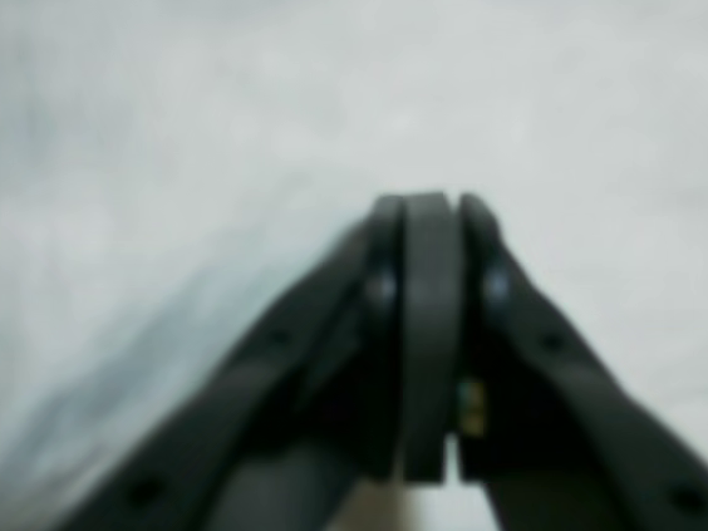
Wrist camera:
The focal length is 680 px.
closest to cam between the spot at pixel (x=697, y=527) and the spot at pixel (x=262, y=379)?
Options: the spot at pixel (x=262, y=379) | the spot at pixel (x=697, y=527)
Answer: the spot at pixel (x=697, y=527)
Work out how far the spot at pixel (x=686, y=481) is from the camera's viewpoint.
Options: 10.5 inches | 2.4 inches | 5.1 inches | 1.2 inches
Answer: 2.4 inches
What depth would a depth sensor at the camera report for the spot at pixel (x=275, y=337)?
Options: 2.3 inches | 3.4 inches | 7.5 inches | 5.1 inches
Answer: 3.4 inches
